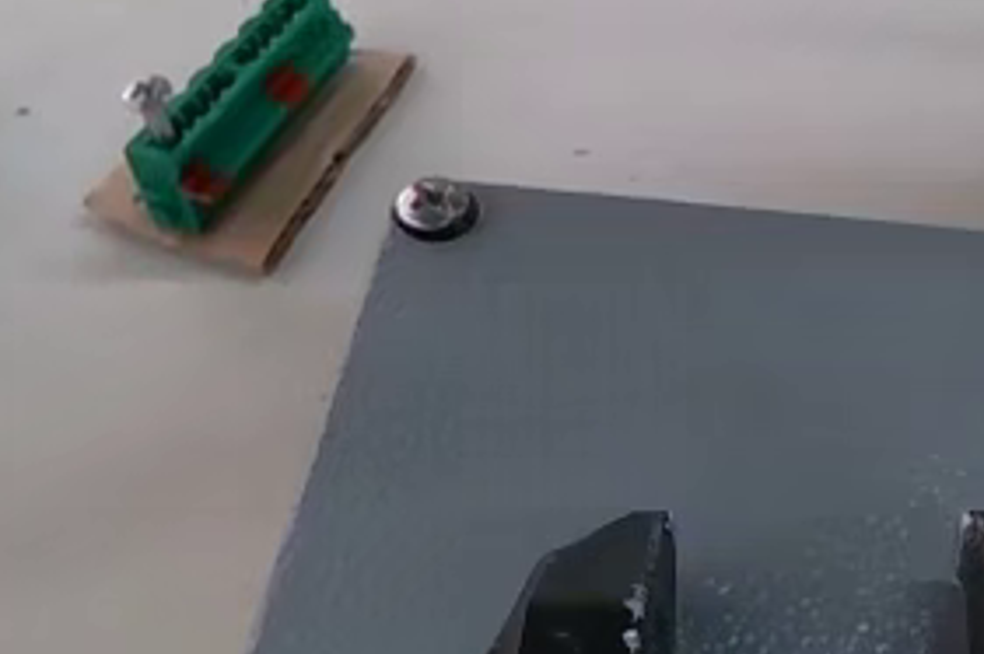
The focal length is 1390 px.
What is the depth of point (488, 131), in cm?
21.8
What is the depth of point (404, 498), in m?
0.109
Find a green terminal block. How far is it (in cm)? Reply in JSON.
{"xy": [250, 113], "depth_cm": 19.9}
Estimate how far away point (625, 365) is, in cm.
11.8
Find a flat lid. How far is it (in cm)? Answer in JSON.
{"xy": [758, 365], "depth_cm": 11.9}
